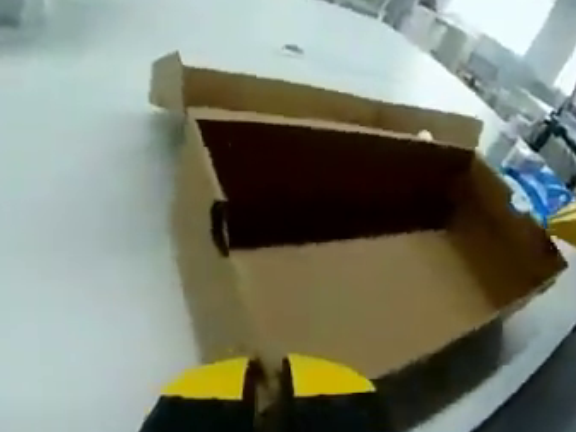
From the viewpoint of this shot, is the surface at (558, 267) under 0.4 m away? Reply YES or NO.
YES.
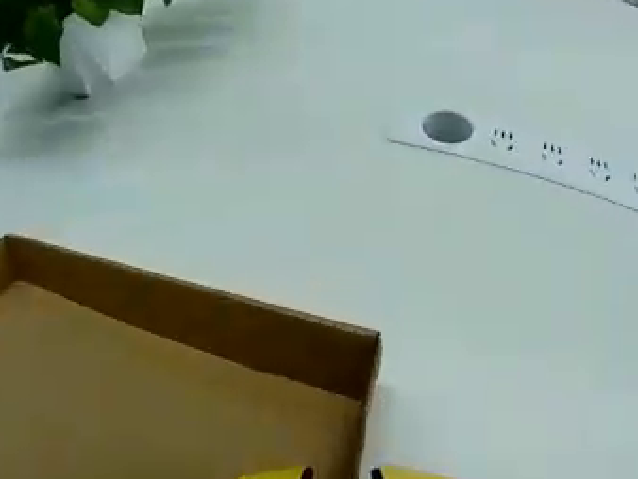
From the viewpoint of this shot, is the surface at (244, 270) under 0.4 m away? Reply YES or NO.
YES.
